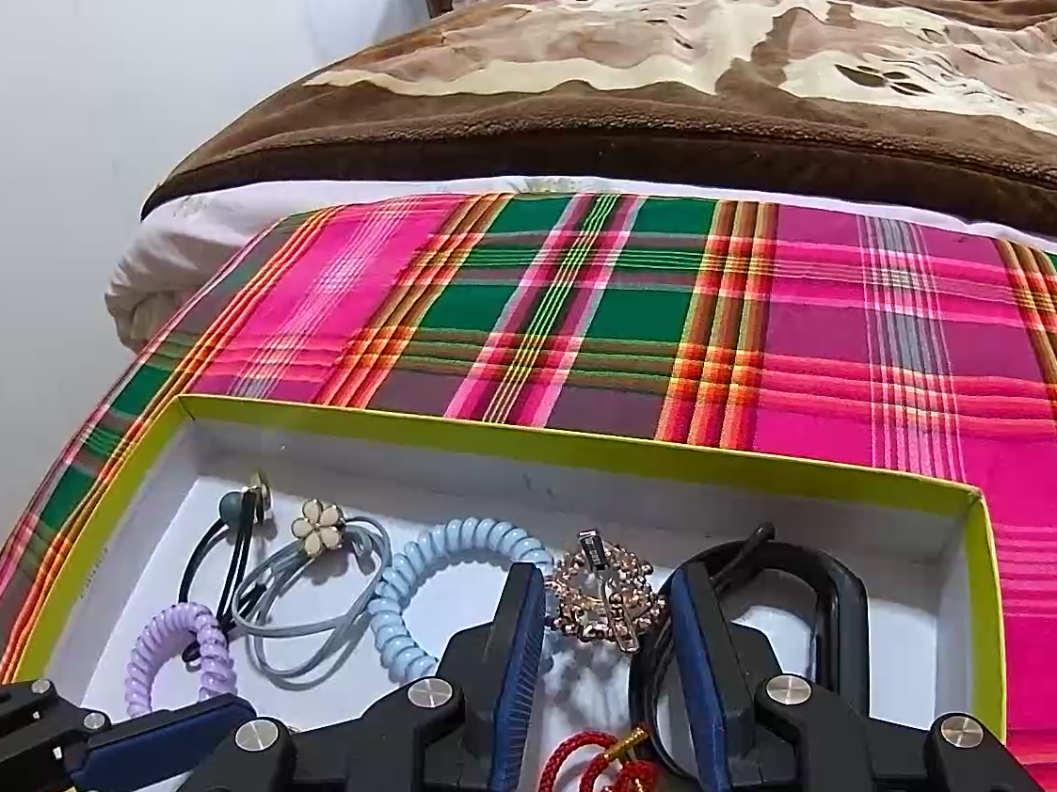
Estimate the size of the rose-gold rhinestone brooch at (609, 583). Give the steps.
Physical size ≈ 2.6 cm
Opposite edges: (576, 639), (629, 552)
Size in the image = √((629 − 576)² + (639 − 552)²) = 102 px
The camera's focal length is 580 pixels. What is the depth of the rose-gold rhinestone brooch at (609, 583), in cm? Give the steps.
Distance = focal length × physical size ÷ size in the image = 580 × 2.6 ÷ 102 = 14.8 cm
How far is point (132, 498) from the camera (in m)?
0.172
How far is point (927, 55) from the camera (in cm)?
67.7
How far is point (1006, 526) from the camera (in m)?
0.142
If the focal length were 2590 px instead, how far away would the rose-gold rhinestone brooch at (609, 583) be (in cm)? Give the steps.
Distance = focal length × physical size ÷ size in the image = 2590 × 2.6 ÷ 102 = 66.0 cm
